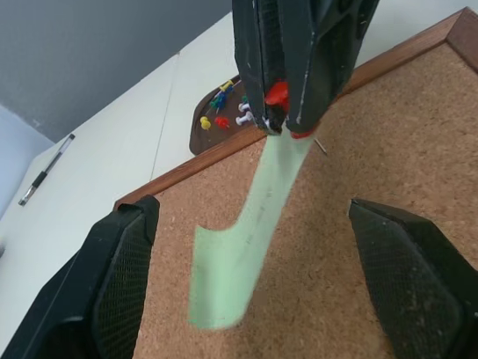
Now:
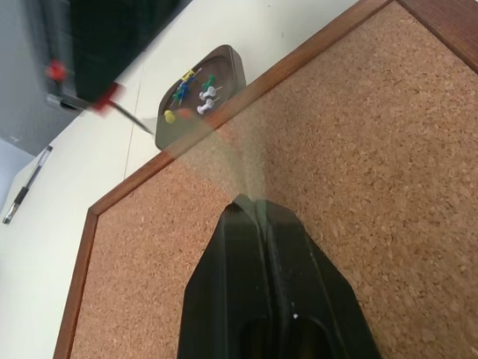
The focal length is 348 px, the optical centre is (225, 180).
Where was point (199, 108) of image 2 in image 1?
[237, 119]
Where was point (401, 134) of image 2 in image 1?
[446, 171]
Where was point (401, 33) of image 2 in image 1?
[450, 76]
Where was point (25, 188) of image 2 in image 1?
[44, 173]
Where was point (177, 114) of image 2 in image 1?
[214, 122]
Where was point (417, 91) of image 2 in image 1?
[465, 133]
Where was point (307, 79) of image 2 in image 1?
[353, 106]
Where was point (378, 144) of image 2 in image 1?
[422, 179]
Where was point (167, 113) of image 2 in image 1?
[203, 119]
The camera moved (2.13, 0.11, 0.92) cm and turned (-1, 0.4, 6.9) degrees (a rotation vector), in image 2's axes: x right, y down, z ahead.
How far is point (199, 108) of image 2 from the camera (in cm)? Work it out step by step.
Same point in image 1: (237, 119)
Lens distortion: small
With the camera's turn undone = (237, 119) rotated by (1, -0.4, -6.9) degrees = (227, 112)
Shift in x = 227 - 199 = 28 px
Pixels from centre = 227 - 225 = 2 px
Depth = (focal length × move right - pixels from centre × move ahead) / shift = (348 × 2.13 - 2 × 0.92) / 28 = (741.24 - 1.84) / 28 = 739.4 / 28 = 26.4 cm
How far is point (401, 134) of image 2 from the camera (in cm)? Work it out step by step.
Same point in image 1: (446, 171)
Lens distortion: small
With the camera's turn undone = (446, 171) rotated by (1, -0.4, -6.9) degrees = (440, 139)
Shift in x = 440 - 401 = 39 px
Pixels from centre = 440 - 225 = 215 px
Depth = (focal length × move right - pixels from centre × move ahead) / shift = (348 × 2.13 - 215 × 0.92) / 39 = (741.24 - 197.8) / 39 = 543.44 / 39 = 13.9 cm
